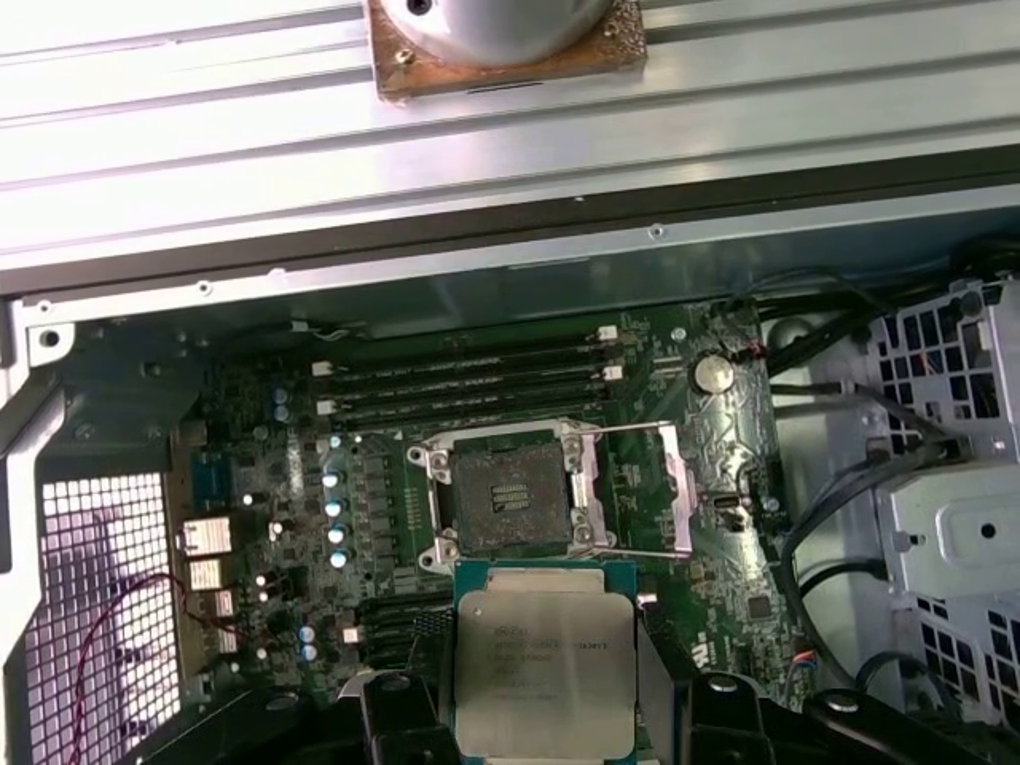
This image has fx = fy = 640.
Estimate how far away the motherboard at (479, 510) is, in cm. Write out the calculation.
Actual size ≈ 29.7 cm
Edges: (190, 523), (781, 497)
Size in the image = √((781 - 190)² + (523 - 497)²) = 592 px
Distance from the camera = focal length × actual size / size in the image = 640 × 29.7 / 592 = 32.1 cm
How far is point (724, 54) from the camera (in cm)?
36.1
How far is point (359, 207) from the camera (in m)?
0.357
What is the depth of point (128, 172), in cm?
35.7
